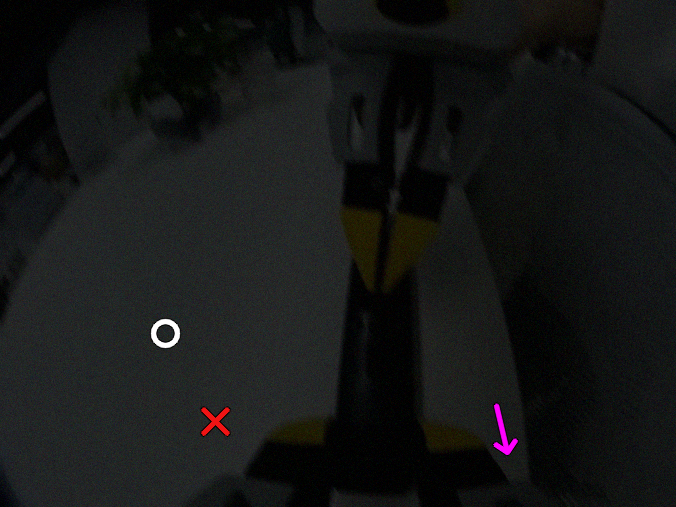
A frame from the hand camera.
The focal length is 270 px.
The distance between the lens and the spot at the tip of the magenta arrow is 8.9 cm.
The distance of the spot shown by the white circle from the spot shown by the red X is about 8.4 cm.
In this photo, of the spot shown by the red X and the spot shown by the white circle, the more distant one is the spot shown by the white circle.
